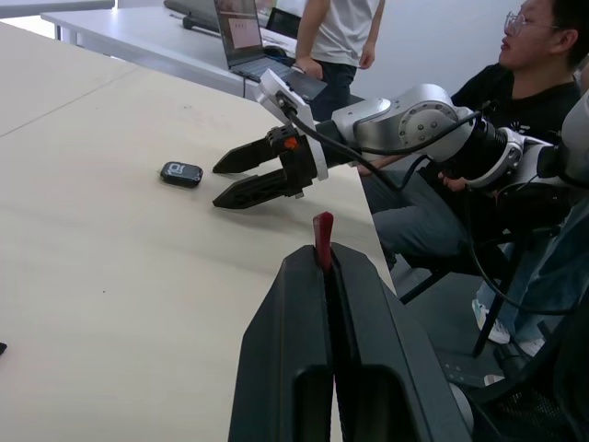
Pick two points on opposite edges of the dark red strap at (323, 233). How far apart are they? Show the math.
True size ≈ 1.3 cm
Opposite edges: (323, 213), (323, 269)
Size in pixels = 269 − 213 = 56 px
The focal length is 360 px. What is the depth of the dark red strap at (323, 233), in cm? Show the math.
Depth = focal length × true size ÷ size in pixels = 360 × 1.3 ÷ 56 = 8.4 cm
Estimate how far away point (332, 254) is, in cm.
8.7
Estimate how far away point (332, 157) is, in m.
0.356
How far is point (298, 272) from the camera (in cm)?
7.7
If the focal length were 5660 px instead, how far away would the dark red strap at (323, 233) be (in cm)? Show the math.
Depth = focal length × true size ÷ size in pixels = 5660 × 1.3 ÷ 56 = 131.4 cm
